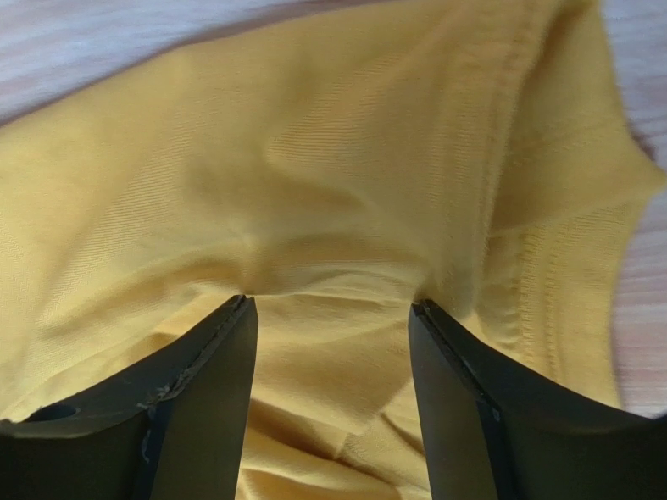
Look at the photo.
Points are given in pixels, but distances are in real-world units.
Between the point at 517,312 and the point at 257,26, the distance is 100 millimetres.
Between the point at 640,151 and the point at 482,60, the distance is 43 millimetres.
Between the point at 663,332 and the point at 540,102, the distance is 82 millimetres.
Looking through the camera, the point at 640,151 is about 120 millimetres away.
